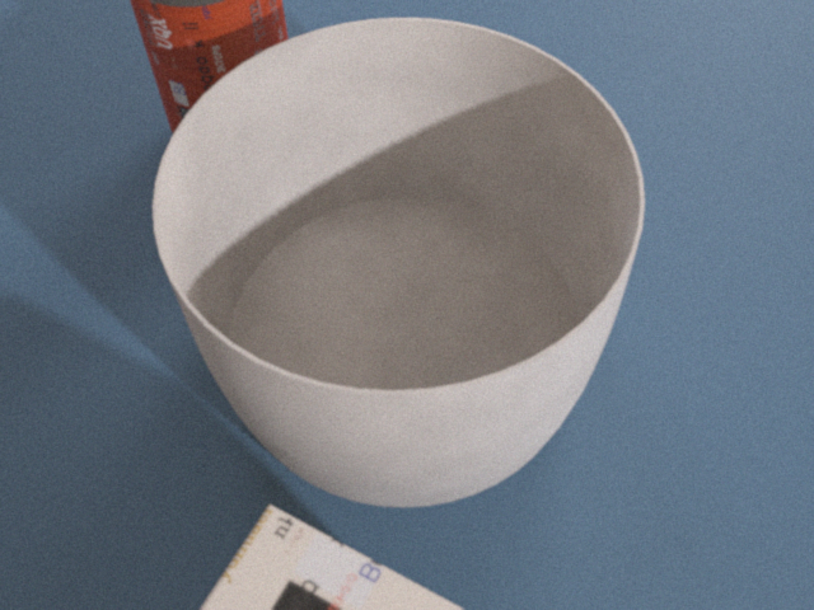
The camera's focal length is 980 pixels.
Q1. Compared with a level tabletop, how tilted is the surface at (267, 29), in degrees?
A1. ~90°

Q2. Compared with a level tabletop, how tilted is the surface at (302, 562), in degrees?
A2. ~0°

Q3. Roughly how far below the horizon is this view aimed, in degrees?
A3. ~56°

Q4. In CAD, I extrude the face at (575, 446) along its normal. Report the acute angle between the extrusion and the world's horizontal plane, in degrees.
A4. ~90°

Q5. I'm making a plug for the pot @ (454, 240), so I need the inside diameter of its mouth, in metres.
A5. ~0.122 m

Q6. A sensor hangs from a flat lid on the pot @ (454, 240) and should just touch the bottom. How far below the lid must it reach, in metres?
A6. ~0.073 m

